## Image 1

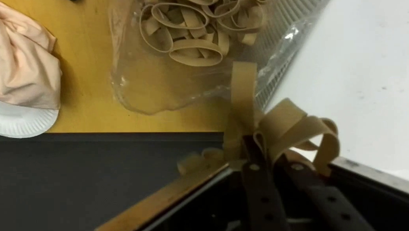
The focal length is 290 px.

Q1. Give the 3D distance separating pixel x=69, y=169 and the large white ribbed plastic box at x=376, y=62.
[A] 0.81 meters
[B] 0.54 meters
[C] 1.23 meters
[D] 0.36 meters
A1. B

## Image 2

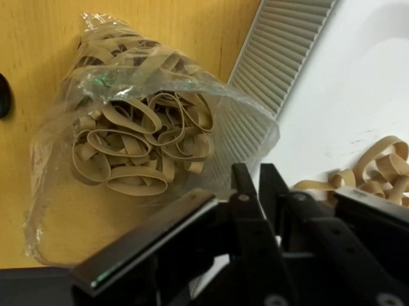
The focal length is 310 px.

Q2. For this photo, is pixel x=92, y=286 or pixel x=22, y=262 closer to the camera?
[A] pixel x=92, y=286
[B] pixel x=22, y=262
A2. A

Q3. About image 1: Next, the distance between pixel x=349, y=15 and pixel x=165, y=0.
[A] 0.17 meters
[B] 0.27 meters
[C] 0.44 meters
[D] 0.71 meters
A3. A

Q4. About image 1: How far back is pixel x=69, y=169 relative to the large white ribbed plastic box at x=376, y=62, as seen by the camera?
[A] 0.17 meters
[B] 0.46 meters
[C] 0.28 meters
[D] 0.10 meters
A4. C

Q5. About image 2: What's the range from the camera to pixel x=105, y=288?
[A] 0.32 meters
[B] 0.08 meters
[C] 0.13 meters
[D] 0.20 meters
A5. B

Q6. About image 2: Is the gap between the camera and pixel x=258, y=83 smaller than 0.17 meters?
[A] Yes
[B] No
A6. B

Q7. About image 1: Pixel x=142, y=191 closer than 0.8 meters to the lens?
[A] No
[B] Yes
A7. B

